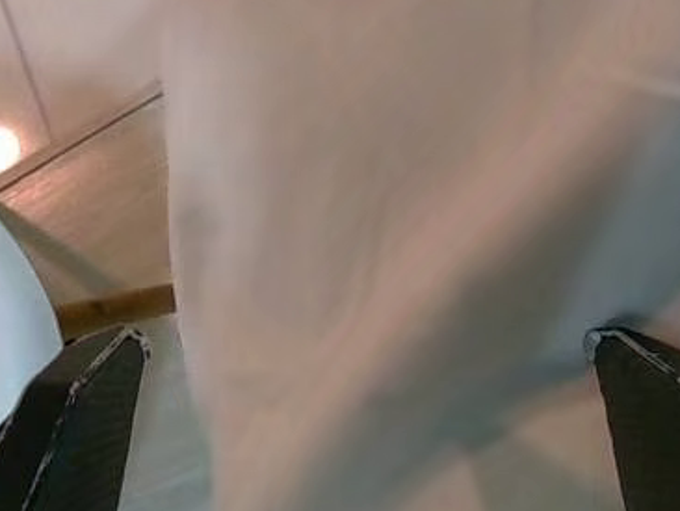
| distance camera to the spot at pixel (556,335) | 124 mm |
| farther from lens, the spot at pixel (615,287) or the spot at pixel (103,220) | The spot at pixel (103,220) |
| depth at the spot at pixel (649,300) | 110 mm |
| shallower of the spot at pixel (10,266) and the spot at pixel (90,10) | The spot at pixel (10,266) |
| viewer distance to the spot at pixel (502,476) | 131 mm |
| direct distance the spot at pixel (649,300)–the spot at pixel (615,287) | 6 mm |
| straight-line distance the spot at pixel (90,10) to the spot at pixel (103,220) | 249 mm |
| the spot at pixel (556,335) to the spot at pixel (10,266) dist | 306 mm |
